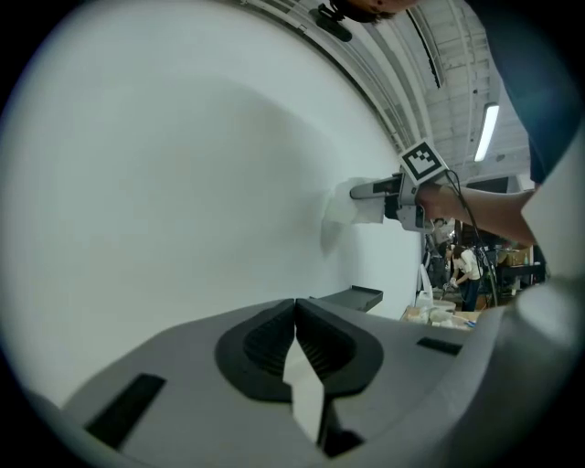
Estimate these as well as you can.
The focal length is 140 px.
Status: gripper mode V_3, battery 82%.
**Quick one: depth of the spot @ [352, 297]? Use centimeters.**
roughly 27.2 cm

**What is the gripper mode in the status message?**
The gripper mode is V_3.

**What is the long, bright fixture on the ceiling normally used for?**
Lighting the room.

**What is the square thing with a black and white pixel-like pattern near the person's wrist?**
It is a visual marker, like the ones used for camera tracking.

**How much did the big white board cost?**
I can't tell the price of the board from the photo.

